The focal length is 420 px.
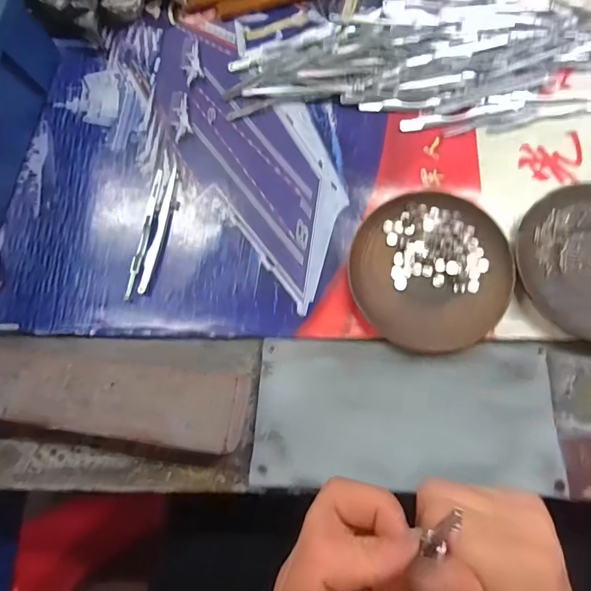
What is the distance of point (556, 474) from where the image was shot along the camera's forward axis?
26.2 centimetres

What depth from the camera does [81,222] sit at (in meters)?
0.362

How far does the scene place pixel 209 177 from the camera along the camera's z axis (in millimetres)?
350

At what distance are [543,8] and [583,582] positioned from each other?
0.487 meters

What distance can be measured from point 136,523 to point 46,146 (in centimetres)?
50.0

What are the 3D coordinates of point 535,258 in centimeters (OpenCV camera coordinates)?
(17.5, -2.7, 28.8)

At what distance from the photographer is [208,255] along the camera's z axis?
0.335 m

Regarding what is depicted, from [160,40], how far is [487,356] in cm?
38.8

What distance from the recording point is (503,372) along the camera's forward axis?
0.277 metres

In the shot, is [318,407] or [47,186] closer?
[318,407]

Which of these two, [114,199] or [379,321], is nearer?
[379,321]

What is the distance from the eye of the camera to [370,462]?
0.919ft

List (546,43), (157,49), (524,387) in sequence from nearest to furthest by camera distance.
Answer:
(524,387) → (546,43) → (157,49)

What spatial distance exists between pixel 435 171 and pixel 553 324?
14.4 cm

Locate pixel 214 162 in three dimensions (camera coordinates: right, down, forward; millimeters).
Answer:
(-65, -112, 353)

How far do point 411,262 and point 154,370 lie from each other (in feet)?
0.624

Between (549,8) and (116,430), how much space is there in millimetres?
472

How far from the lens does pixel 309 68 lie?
34.9cm

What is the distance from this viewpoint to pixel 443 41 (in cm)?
32.6

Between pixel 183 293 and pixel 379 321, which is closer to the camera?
pixel 379 321

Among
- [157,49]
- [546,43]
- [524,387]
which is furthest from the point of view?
[157,49]

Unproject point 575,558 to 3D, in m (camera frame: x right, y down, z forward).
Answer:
(0.236, 0.220, 0.351)

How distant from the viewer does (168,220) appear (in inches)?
13.65
